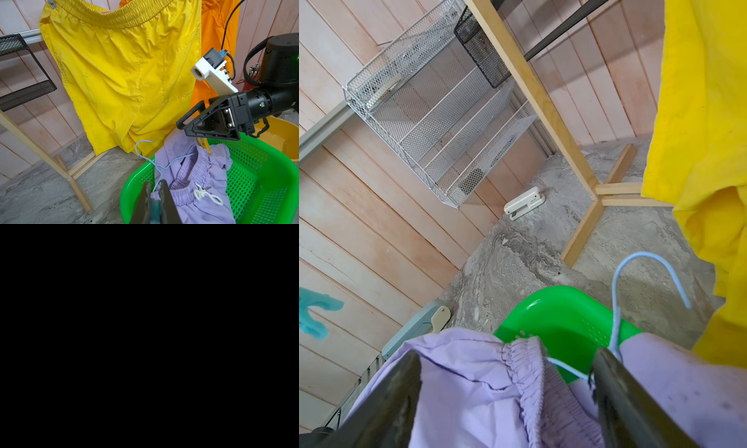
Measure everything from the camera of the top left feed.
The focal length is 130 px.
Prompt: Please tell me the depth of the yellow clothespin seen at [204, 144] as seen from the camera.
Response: Approx. 33.7 cm

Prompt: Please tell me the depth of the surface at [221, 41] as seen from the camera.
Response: Approx. 40.1 cm

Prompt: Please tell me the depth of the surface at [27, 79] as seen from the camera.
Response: Approx. 41.9 cm

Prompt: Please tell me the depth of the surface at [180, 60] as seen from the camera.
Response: Approx. 30.6 cm

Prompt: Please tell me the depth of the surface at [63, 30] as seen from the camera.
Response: Approx. 35.1 cm

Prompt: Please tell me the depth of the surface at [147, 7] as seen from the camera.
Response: Approx. 28.4 cm

